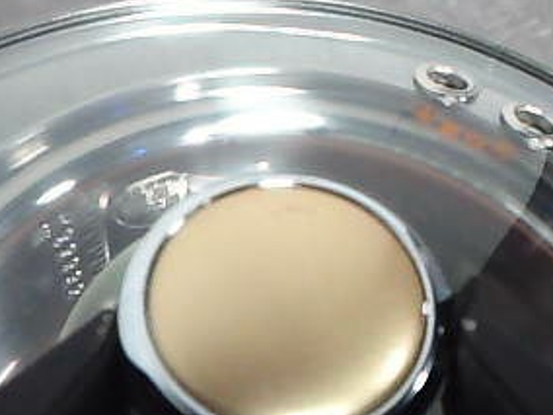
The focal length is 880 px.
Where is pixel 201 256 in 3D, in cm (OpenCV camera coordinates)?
(-1.0, 0.6, 11.5)

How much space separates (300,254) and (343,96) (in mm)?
85

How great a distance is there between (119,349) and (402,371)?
0.037 m

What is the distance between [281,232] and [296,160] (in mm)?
75

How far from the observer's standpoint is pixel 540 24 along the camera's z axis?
50.5cm

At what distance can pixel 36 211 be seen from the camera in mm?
182

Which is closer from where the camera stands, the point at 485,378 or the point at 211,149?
the point at 485,378

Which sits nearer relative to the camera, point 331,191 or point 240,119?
point 331,191

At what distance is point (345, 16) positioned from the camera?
0.198 m

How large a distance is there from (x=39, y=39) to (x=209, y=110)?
40 mm

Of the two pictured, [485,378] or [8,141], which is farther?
[8,141]

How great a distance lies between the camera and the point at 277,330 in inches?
4.29

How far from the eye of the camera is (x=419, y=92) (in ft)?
0.627

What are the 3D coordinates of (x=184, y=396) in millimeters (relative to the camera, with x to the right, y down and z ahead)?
(-11, 22, 104)

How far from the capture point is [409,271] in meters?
0.114

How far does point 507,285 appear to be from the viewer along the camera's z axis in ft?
0.599

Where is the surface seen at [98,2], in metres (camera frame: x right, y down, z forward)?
(-0.098, -0.112, 0.480)

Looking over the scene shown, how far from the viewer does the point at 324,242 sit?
0.116 m

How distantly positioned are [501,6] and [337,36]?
342 mm

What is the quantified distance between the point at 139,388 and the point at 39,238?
0.078 m

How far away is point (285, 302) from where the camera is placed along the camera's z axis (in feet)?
0.365
